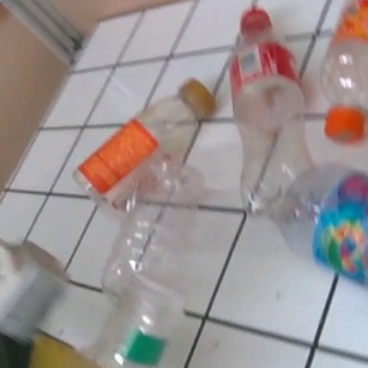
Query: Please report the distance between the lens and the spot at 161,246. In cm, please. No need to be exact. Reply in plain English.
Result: The depth of the spot at 161,246 is 51 centimeters.
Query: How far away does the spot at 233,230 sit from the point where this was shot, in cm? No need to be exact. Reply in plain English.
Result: The distance from the camera to the spot at 233,230 is 48 centimeters.
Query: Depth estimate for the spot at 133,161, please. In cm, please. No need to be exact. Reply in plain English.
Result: The depth of the spot at 133,161 is 52 centimeters.
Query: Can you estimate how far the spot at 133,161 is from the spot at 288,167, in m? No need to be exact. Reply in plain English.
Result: The Euclidean distance from the spot at 288,167 to the spot at 133,161 measures 0.14 meters.
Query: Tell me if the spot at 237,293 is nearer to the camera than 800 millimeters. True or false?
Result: true
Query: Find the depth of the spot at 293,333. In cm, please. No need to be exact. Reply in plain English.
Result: The z-distance from the camera to the spot at 293,333 is 40 centimeters.
